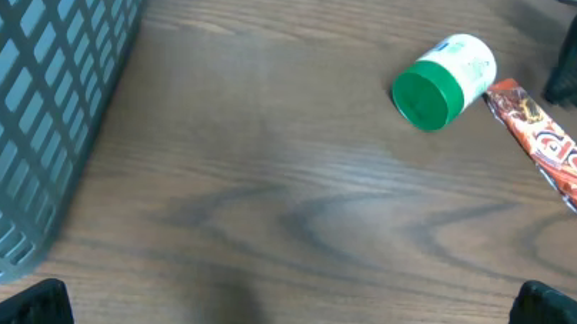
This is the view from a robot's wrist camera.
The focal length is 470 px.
Pick the farther one: the spot at column 64, row 52 or the spot at column 427, row 294.
=> The spot at column 427, row 294.
Camera-to-spot at column 106, row 209 range? A rough figure will do.
=> About 40 cm.
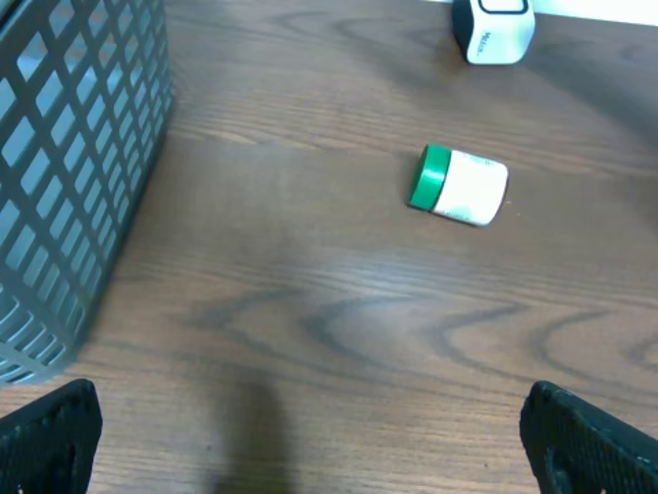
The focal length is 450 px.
Pick the farther one: the spot at column 28, row 319 or the spot at column 43, row 432.
=> The spot at column 28, row 319.
Camera-to-spot at column 78, row 313 range? A rough figure will do.
=> About 33 cm.
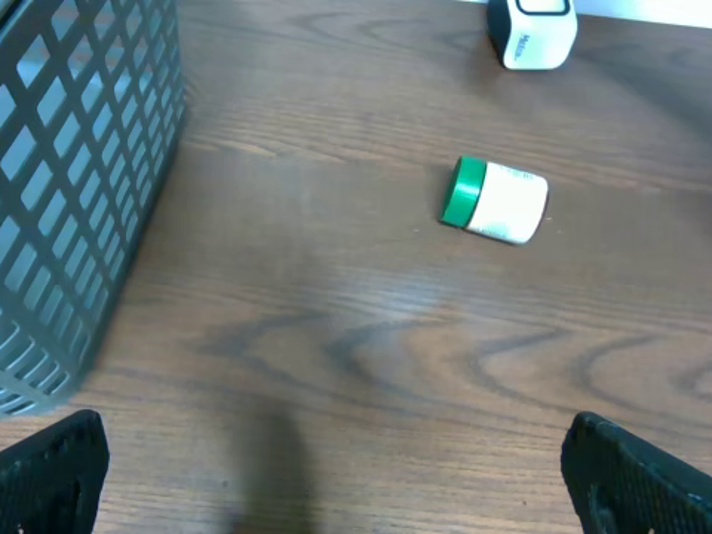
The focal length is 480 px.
Pick the farther one: the spot at column 344, row 114 or the spot at column 333, row 371.
=> The spot at column 344, row 114.
Camera-to-spot at column 631, row 408 range? A rough figure will do.
=> About 42 cm.
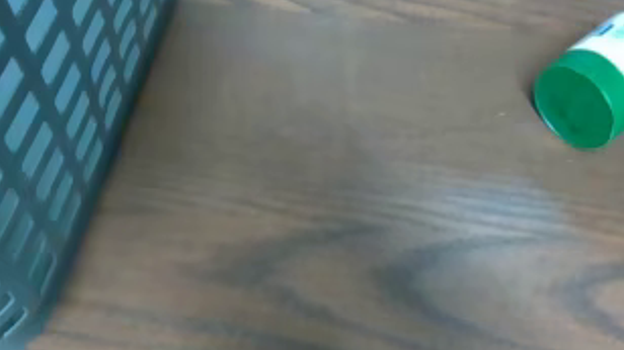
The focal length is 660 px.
Pick the farther one: the spot at column 357, row 259 or the spot at column 292, row 7.
=> The spot at column 292, row 7.
Camera-to-spot at column 351, row 69 range? A rough figure will do.
=> About 49 cm.
